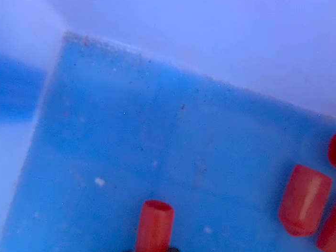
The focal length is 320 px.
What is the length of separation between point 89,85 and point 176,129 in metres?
0.032

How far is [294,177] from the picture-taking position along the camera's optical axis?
10.6 centimetres

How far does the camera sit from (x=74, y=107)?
0.105 m

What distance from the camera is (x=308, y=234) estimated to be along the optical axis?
105mm

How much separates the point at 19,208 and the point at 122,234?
0.035 meters

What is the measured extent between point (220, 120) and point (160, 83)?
23 millimetres

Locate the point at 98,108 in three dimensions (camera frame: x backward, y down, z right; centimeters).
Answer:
(-10.5, -0.6, -2.4)

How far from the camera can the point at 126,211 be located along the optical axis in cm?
10.4

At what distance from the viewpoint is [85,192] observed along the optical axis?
10.3 cm

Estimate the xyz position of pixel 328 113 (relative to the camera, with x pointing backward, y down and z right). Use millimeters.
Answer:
(-106, -5, 52)

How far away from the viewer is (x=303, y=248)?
11.1 centimetres

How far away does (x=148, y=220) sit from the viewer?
0.320 ft

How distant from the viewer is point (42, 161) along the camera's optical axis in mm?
105
